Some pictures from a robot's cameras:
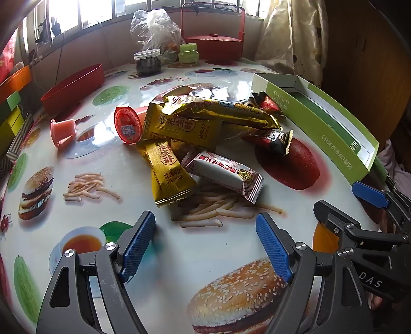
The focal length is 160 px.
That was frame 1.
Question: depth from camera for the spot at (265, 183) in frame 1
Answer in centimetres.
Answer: 14.2

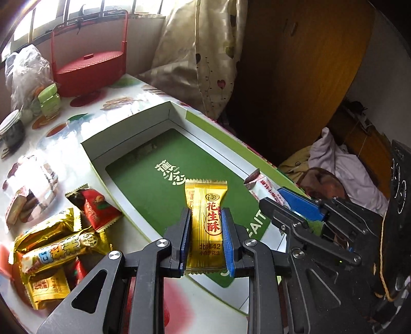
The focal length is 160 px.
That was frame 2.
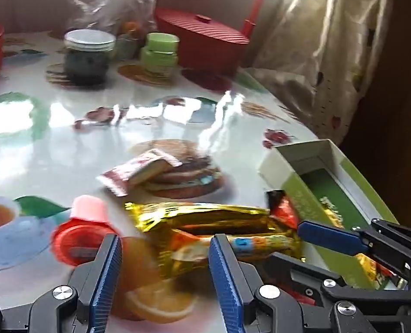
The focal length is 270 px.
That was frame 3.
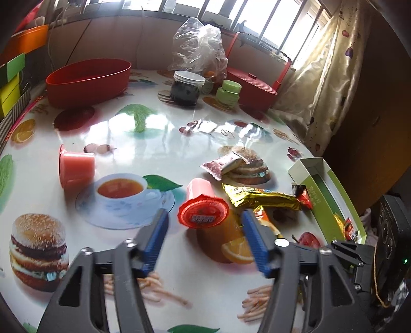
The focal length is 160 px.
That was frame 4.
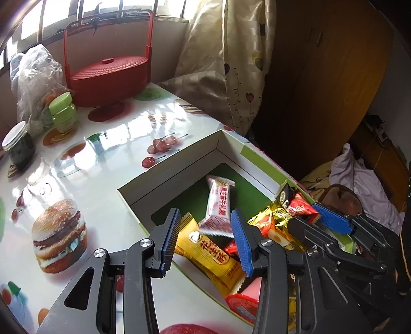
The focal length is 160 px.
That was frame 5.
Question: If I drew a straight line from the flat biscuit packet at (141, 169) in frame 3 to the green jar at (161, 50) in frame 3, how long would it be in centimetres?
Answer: 24.1

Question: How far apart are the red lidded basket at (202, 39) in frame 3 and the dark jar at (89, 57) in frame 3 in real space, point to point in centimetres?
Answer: 21.4

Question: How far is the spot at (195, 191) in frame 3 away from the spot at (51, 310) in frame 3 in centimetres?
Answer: 19.8

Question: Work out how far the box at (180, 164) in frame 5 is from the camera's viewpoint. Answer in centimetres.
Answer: 17.7

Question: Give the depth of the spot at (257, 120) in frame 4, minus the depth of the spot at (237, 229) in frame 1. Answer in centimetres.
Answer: 27.5

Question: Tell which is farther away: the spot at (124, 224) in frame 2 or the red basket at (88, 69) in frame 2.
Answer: red basket at (88, 69) in frame 2

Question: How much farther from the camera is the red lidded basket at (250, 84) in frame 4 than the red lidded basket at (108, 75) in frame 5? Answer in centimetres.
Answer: 16.6

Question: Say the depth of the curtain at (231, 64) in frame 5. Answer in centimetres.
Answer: 46.2

